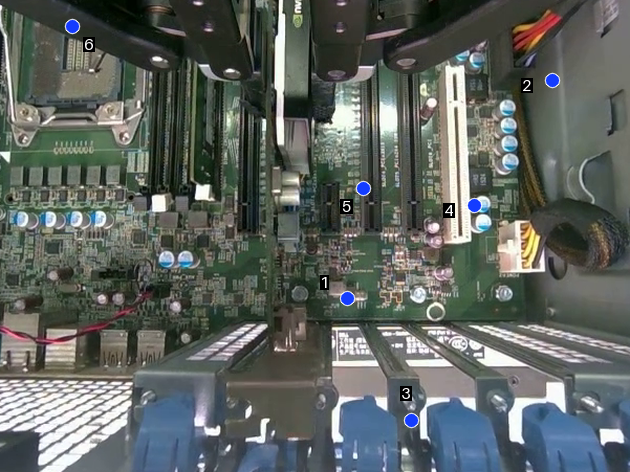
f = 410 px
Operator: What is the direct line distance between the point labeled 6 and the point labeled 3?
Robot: About 11.1 centimetres.
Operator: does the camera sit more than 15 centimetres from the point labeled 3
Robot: No.
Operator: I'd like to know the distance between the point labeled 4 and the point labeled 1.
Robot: About 7.7 centimetres.
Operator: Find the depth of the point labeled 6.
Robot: About 8.3 centimetres.
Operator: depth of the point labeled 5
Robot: About 20.9 centimetres.
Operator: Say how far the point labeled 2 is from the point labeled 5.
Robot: About 9.9 centimetres.
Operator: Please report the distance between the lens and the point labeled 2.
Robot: About 18.7 centimetres.
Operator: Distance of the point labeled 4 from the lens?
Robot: About 20.0 centimetres.
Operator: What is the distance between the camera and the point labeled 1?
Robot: About 20.5 centimetres.
